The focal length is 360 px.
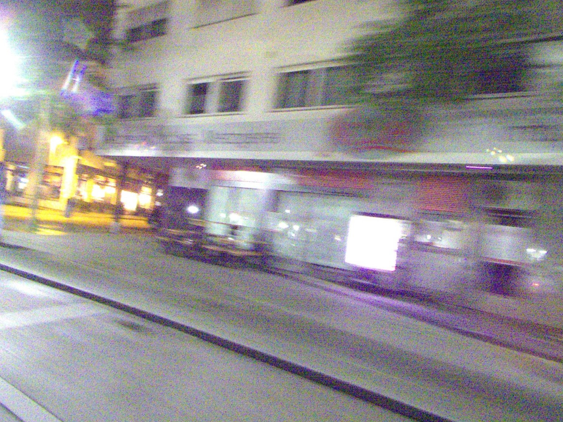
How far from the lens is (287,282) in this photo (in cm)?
878

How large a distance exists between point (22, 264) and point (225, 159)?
6462mm

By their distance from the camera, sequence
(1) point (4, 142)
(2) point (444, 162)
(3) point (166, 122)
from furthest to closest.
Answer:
(1) point (4, 142) → (3) point (166, 122) → (2) point (444, 162)

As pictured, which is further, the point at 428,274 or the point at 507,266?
the point at 428,274

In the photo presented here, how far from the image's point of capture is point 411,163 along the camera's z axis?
869cm

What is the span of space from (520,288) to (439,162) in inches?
127

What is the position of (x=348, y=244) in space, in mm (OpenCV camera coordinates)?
(2013, 970, 10737)

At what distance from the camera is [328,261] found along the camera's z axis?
10997mm

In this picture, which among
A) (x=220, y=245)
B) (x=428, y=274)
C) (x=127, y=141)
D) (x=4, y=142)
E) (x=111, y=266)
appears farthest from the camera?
(x=4, y=142)

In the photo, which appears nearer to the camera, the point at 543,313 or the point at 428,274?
the point at 543,313

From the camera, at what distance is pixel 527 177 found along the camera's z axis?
799 cm

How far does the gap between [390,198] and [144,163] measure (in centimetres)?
1074

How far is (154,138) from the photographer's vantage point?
13.8 m

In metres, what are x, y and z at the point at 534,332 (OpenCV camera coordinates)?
(4.83, 2.24, 6.77)

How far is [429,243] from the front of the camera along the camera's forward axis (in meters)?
9.26

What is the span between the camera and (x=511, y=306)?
318 inches

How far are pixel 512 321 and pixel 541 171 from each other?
10.4 ft

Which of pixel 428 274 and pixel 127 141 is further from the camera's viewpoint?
pixel 127 141

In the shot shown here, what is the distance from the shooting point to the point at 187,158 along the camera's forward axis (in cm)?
1304

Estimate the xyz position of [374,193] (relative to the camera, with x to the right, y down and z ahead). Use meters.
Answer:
(2.59, -0.46, 10.09)

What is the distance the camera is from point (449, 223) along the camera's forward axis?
9134 millimetres

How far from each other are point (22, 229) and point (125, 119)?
18.2 feet

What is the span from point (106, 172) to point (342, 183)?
3486 centimetres
